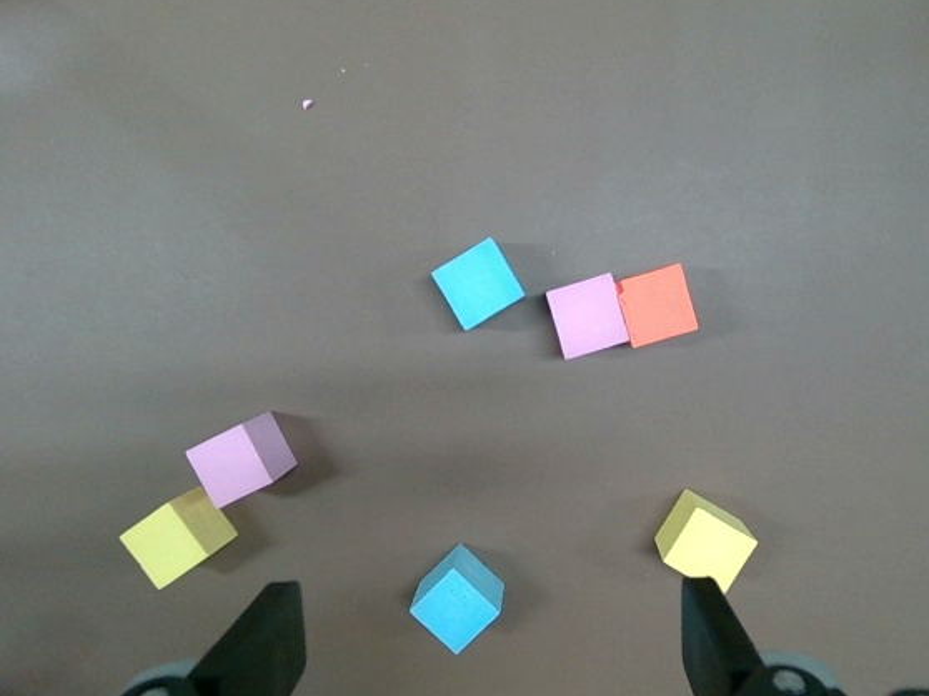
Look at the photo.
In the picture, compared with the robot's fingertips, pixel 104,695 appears lower.
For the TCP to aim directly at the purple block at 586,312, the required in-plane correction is 58 millimetres right and 48 millimetres up.
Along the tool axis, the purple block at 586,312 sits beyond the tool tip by 401 millimetres.
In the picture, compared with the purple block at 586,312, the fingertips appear lower.
